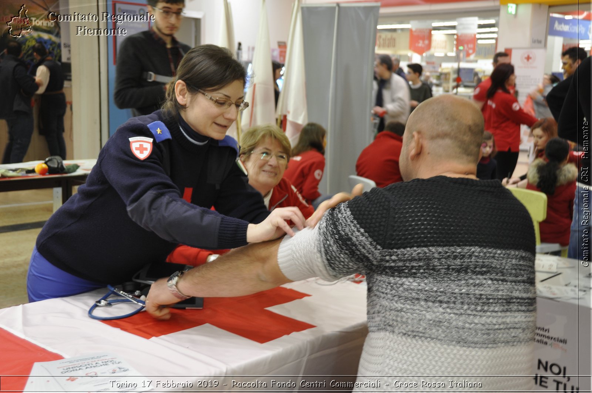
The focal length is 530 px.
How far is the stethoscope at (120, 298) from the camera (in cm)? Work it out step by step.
Opposite edges: (90, 306), (145, 306)
Actual span ≈ 16.0 cm
Span in the image = 145 - 90 = 55 px
Distance from the camera = focal length × actual span / span in the image = 530 × 16.0 / 55 = 154.2 cm
